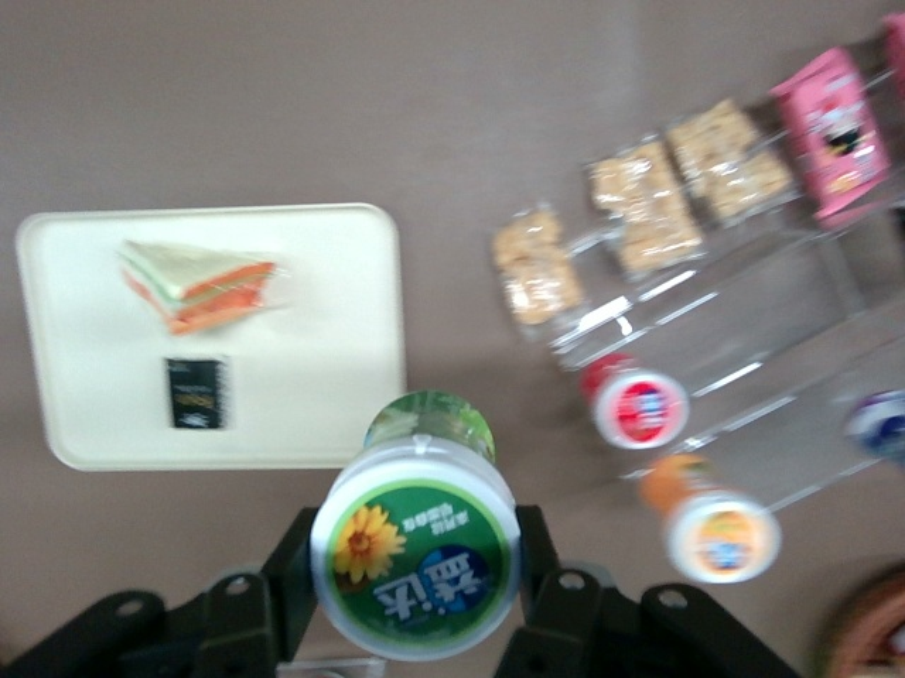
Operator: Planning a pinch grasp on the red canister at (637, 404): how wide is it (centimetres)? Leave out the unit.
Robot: 5.8
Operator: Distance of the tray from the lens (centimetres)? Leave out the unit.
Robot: 55.8
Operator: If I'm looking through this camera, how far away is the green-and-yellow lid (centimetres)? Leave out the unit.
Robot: 13.3
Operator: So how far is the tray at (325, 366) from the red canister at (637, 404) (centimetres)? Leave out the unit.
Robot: 31.7
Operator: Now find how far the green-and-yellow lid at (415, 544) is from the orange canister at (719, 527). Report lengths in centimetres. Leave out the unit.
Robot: 26.0
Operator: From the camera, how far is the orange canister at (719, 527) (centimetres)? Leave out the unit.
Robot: 32.4
